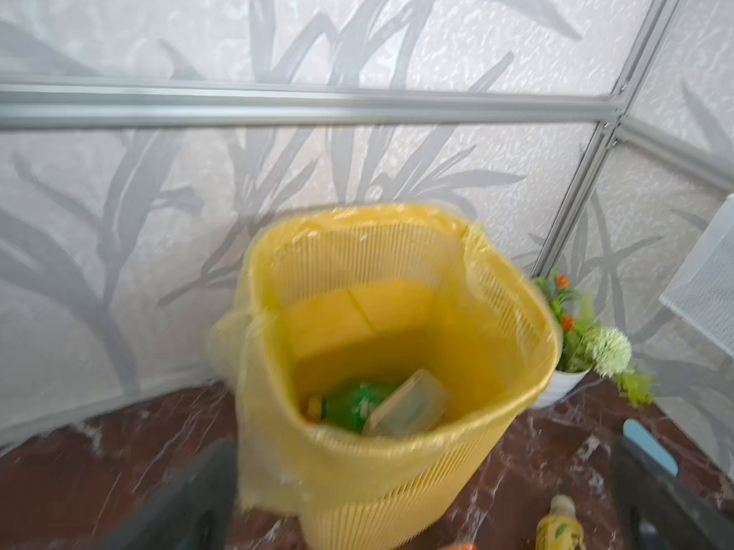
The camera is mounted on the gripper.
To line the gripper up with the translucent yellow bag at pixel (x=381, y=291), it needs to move 4.8 centimetres left.
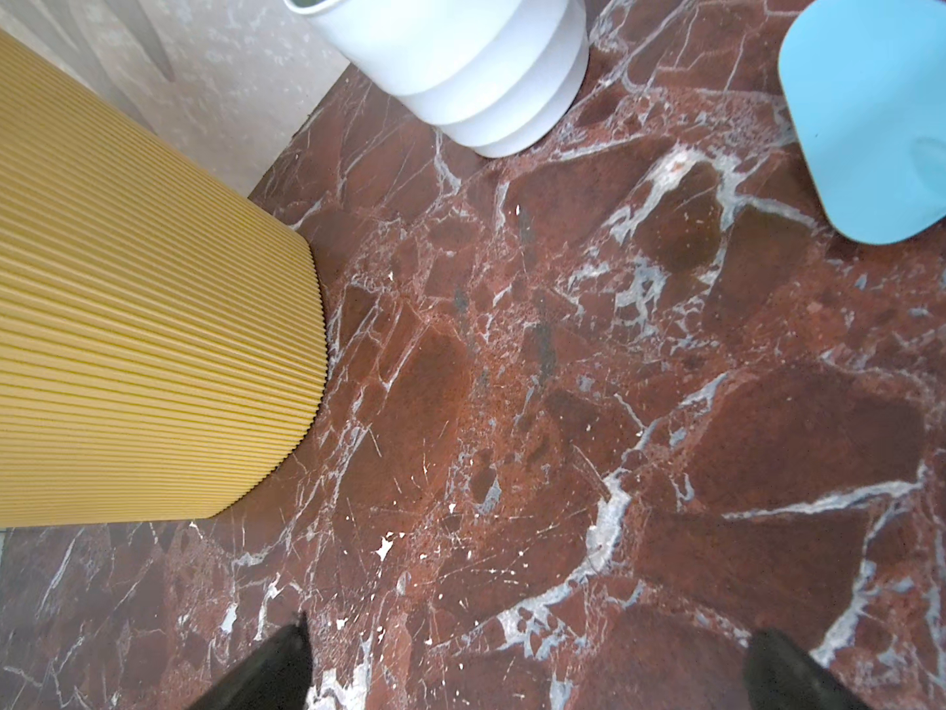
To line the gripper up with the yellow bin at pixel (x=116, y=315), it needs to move 19.0 centimetres left.
